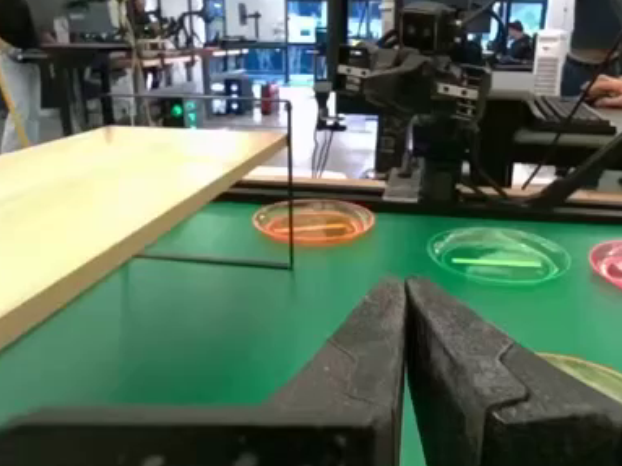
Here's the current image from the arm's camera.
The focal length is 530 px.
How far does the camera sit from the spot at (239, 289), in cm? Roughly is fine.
Approx. 54 centimetres.
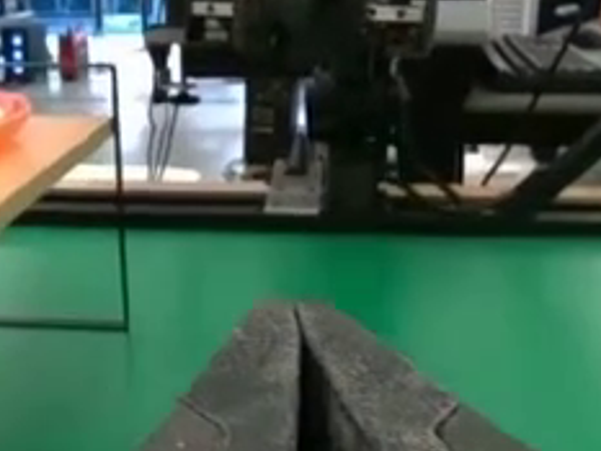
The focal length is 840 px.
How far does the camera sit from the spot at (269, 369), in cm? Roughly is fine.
Approx. 8 centimetres.
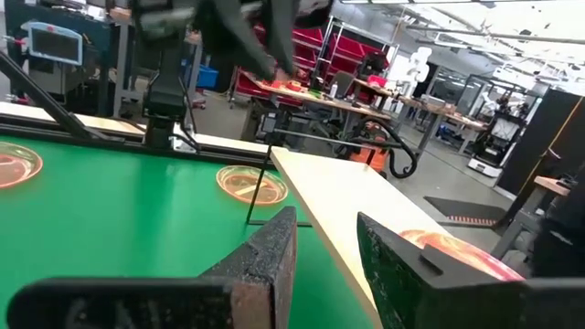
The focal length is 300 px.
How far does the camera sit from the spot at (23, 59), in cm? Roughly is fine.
Approx. 202 centimetres.
